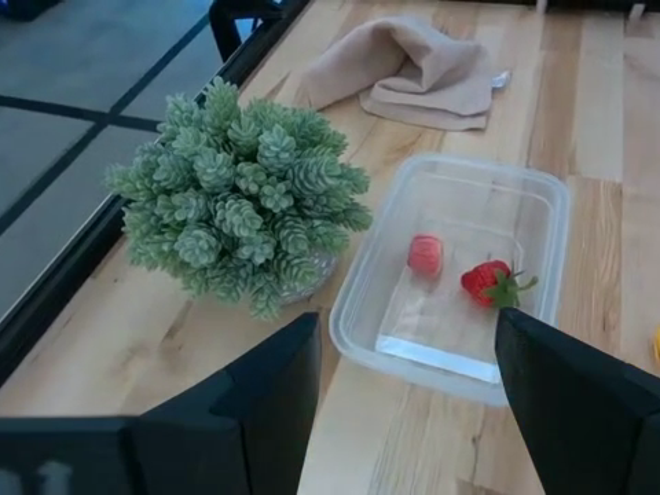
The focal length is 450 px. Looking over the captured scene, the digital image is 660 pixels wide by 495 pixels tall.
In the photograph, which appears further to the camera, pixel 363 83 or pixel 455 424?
pixel 363 83

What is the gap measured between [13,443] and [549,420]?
0.253 feet

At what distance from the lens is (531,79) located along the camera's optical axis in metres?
0.455

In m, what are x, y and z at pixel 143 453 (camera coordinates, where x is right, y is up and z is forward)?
(-0.016, -0.017, 0.039)

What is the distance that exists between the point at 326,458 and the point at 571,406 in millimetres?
226

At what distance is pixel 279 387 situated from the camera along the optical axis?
0.237ft

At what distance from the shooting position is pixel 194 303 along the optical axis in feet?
1.153

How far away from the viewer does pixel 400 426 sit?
10.64 inches

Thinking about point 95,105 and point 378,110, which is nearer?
point 378,110

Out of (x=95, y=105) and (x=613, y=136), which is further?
(x=95, y=105)

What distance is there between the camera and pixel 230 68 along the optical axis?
0.520 m

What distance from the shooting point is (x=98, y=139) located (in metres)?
2.063

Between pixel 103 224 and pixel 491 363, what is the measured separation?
0.334 m

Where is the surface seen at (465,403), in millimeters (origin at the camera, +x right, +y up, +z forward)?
(85, -98, 272)

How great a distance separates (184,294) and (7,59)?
307.4 cm

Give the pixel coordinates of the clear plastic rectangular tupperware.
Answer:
[374, 294]

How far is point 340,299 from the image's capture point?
0.892 feet

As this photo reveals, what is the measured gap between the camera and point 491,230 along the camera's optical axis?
34.6 centimetres
